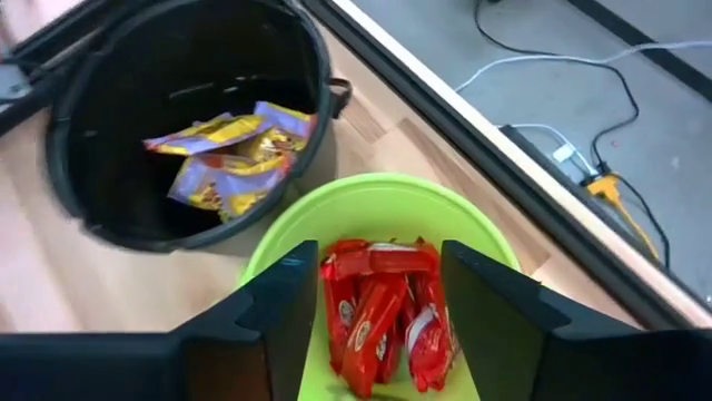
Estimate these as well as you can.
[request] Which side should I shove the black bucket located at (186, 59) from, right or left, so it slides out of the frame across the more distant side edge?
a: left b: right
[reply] a
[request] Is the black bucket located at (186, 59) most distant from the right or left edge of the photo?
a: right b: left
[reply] a
